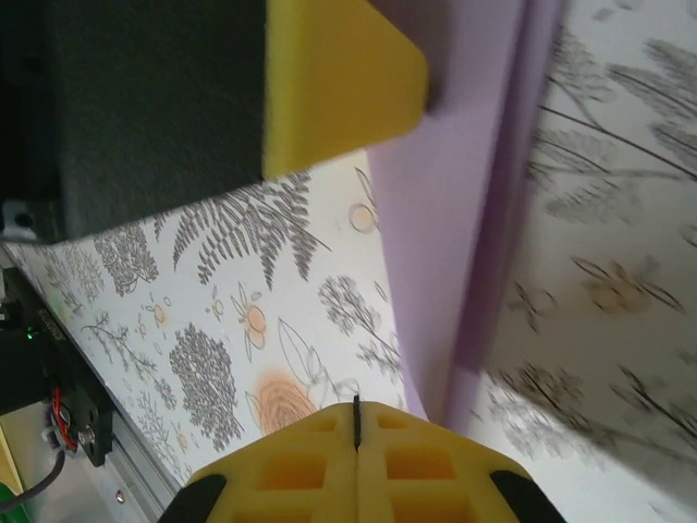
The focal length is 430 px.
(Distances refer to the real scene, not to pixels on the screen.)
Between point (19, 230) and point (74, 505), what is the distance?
1.542 feet

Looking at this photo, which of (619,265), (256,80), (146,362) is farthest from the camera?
(146,362)

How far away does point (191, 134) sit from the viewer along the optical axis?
6.4 centimetres

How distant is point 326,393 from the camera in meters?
0.146

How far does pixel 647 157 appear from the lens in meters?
0.076

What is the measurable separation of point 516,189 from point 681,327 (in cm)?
4.0

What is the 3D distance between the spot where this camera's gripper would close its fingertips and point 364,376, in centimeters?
4.0

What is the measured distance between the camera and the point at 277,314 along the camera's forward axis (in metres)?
0.154

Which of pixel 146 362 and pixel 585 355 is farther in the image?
pixel 146 362

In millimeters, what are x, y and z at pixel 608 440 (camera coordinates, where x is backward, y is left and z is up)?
(-90, -55, -39)

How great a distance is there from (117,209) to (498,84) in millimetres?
78

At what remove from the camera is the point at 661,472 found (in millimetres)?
85

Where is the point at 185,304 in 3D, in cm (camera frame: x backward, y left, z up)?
(-19.7, 7.7, -2.0)

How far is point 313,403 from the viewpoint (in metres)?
0.152

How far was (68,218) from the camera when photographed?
0.068 meters

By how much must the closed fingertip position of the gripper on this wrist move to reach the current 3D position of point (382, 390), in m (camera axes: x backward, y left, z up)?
(-0.036, -0.008, -0.004)

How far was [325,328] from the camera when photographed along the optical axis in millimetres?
140

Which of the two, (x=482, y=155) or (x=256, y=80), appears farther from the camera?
(x=482, y=155)

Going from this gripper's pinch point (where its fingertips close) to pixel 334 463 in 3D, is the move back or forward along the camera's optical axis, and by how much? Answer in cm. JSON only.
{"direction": "back", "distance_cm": 2.8}

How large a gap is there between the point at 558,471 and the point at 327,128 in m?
0.093

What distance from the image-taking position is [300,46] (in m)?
0.062

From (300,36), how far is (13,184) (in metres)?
0.054

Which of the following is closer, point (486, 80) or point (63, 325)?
point (486, 80)

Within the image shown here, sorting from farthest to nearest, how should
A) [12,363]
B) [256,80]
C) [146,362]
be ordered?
[12,363] → [146,362] → [256,80]

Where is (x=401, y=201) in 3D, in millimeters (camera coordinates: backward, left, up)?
(-112, -13, 16)

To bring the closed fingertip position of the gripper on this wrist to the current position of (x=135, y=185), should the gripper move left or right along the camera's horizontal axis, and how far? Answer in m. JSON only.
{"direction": "left", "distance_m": 0.035}
